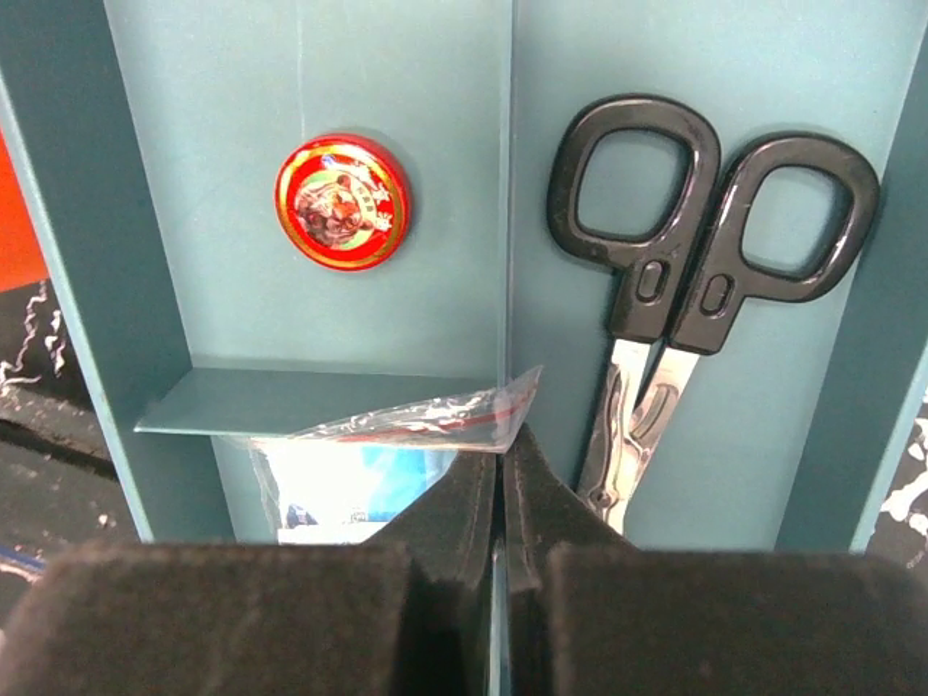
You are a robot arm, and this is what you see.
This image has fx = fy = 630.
<question>To drag the scissors away from the centre of the photo, which way should it be pulled, right or left?</question>
<answer>Right</answer>
<question>Would turning the camera right reduce the error in centring the scissors?</question>
<answer>Yes</answer>
